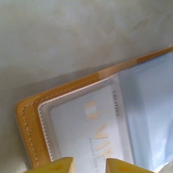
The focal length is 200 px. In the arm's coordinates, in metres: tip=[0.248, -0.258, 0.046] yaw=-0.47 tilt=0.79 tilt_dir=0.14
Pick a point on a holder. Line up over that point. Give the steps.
Holder: pixel (31, 124)
Going straight down, the gripper lands at: (62, 154)
Error right in the picture ≈ -0.018 m
Error up in the picture ≈ 0.019 m
Picture right, in the arm's axes = (cos(yaw), sin(yaw)) = (cos(-0.47), sin(-0.47)) = (0.892, -0.453)
Picture up, in the arm's axes = (-sin(yaw), cos(yaw)) = (0.453, 0.892)
Move = error right × picture right + error up × picture up = -0.018 × (0.892, -0.453) + 0.019 × (0.453, 0.892) = (-0.007, 0.025) m
New position = tip + move = (0.248, -0.258) + (-0.007, 0.025) = (0.241, -0.233) m
Length of the move = √((-0.007)² + 0.025²) = 0.026 m
Lined up already (within 0.02 m)? 0.026 ≥ 0.02, so no
